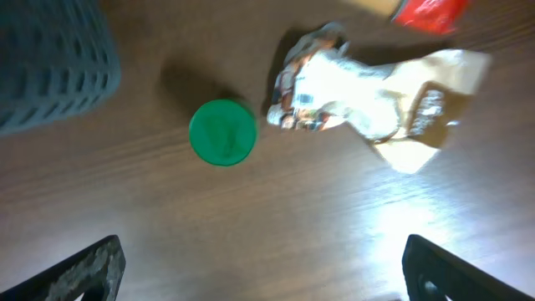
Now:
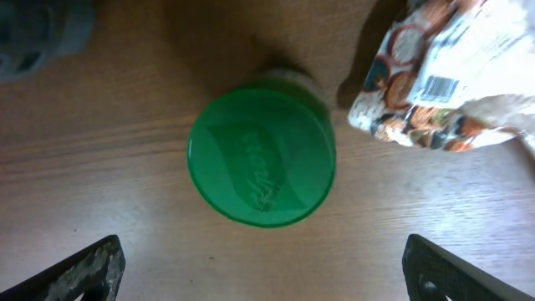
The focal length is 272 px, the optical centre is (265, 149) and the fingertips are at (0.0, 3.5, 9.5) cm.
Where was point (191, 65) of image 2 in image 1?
[178, 100]
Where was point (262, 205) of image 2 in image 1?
[225, 154]
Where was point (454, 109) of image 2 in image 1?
[317, 110]
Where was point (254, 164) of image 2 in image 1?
[221, 134]
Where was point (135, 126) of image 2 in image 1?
[144, 140]
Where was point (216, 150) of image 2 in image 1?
[203, 130]
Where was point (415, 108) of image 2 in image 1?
[297, 109]
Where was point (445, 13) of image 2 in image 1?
[298, 66]
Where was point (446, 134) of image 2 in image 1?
[316, 121]
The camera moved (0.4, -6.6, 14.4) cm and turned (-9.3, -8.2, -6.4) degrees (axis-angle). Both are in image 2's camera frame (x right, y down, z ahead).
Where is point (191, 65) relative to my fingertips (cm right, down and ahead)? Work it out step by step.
In image 1: (178, 100)
Lens distortion: small
Corrected for the turn = (178, 100) rotated by (9.3, 8.2, 6.4) degrees = (225, 48)
Shift in x = 225 - 191 = 34 px
Pixels from centre = 225 - 265 = -40 px
Depth = (focal length · move right - pixels from centre · move ahead) / shift = (272 · 0.4 - (-40) · 14.4) / 34 = (108.8 - (-576)) / 34 = 684.8 / 34 = 20.1 cm
Right of the camera = (x - centre x) · depth / focal length = (191 - 265) · 20.1 / 272 = -5.5 cm
Down from the camera = (y - centre y) · depth / focal length = (65 - 149) · 20.1 / 272 = -6.2 cm
Offset = (right, down, depth) - fingertips = (-5.5, -6.2, 20.1) - (0.0, 3.5, 9.5) = (-5.5, -9.7, 10.6) cm
Between the fingers? no
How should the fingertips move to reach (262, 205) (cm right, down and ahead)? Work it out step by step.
In image 1: (225, 154)
Lens distortion: small
Corrected for the turn = (225, 154) rotated by (9.3, 8.2, 6.4) degrees = (266, 107)
Shift in y = 107 - 205 = -98 px
Pixels from centre = 107 - 149 = -42 px
Depth = (focal length · move down - pixels from centre · move ahead) / shift = (272 · (-6.6) - (-42) · 14.4) / (-98) = (-1795.2 - (-604.8)) / (-98) = -1190.4 / (-98) = 12.1 cm
Right of the camera = (x - centre x) · depth / focal length = (262 - 265) · 12.1 / 272 = -0.1 cm
Down from the camera = (y - centre y) · depth / focal length = (205 - 149) · 12.1 / 272 = 2.5 cm
Offset = (right, down, depth) - fingertips = (-0.1, 2.5, 12.1) - (0.0, 3.5, 9.5) = (-0.1, -1.0, 2.6) cm
Between the fingers? no
